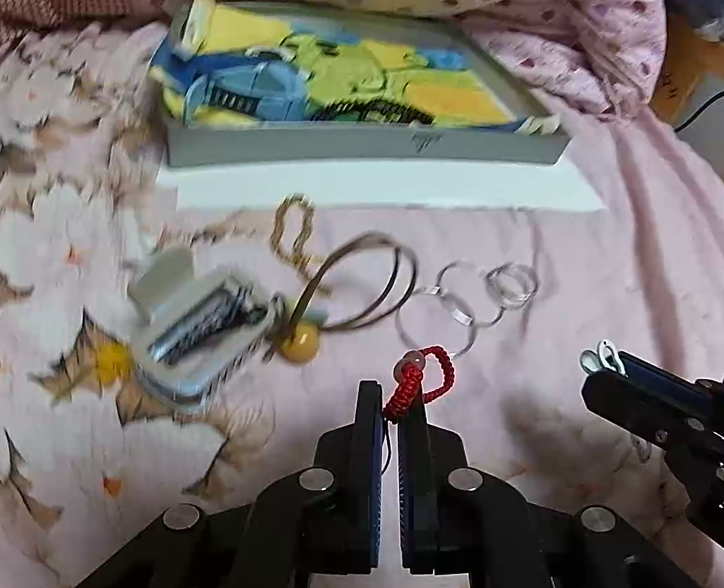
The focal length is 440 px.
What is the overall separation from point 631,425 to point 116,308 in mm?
228

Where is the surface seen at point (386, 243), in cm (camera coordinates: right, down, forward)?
(1.5, -3.0, 25.9)

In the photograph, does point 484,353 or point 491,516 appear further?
point 484,353

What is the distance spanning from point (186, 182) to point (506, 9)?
19.04 inches

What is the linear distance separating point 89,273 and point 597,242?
36.0 centimetres

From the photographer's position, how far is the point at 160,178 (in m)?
0.25

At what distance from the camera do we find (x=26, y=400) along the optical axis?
0.464 feet

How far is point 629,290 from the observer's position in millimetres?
290

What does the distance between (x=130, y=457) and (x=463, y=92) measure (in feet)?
1.46

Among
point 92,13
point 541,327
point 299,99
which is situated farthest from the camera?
point 92,13

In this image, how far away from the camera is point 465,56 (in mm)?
476

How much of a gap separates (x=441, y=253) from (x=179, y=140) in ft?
0.59

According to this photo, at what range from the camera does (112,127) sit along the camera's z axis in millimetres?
270

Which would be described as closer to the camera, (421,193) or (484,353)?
(484,353)

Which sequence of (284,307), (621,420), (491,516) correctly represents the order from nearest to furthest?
(491,516) < (621,420) < (284,307)

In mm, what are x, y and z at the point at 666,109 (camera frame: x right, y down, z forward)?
(501, -304, 540)

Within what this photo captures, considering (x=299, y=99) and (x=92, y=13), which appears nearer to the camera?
(x=299, y=99)

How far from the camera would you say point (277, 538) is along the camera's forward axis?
6.3cm

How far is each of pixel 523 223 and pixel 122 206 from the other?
0.27 meters

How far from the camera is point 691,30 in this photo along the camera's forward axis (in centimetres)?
42.4

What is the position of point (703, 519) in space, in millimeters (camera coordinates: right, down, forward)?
(103, 71, 88)

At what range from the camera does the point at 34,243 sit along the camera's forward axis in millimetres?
192

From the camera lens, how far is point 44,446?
134 mm
